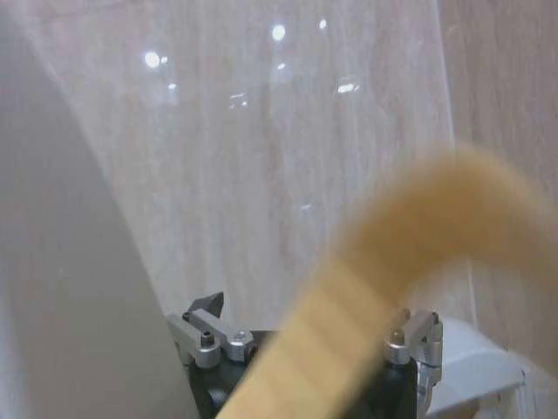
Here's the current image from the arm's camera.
In three-dimensional space, how far apart are the spot at pixel <183, 88> and the spot at pixel <173, 38>? Give it in centimetres. Tell me briefly.
=> distance from the spot at pixel <183, 88> to the spot at pixel <173, 38> is roughly 6.4 centimetres
Distance from the spot at pixel <237, 277> to the spot at pixel <363, 194>? Give it in centimetres. Tell me briefly.
=> Between the spot at pixel <363, 194> and the spot at pixel <237, 277>, the distance is 22.8 centimetres.
Is the spot at pixel <363, 194> nearer than 80 centimetres to the camera or not? (yes/no)
=> Yes.
How far does the spot at pixel <270, 165> lie from the point of view of this shot? Give it in centimetres. Tell me briefly.
=> Along the camera's viewing axis, the spot at pixel <270, 165> is 46.1 centimetres out.
Q: distance between the spot at pixel <270, 165> and the spot at pixel <369, 27>? Give it in centimetres. Tell me briefly.
=> The spot at pixel <270, 165> and the spot at pixel <369, 27> are 23.1 centimetres apart.
